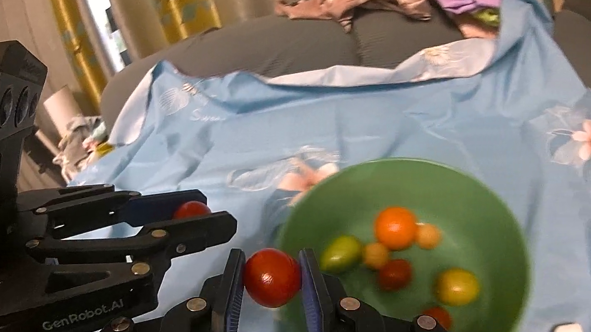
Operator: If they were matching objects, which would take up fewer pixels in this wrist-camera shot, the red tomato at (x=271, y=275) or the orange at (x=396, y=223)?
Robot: the orange
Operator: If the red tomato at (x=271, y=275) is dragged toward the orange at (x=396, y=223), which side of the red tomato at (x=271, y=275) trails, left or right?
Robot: left
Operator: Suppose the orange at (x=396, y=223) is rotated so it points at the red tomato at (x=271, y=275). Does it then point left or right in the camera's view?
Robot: left
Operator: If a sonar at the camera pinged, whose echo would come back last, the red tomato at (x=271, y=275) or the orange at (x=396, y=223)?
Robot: the orange
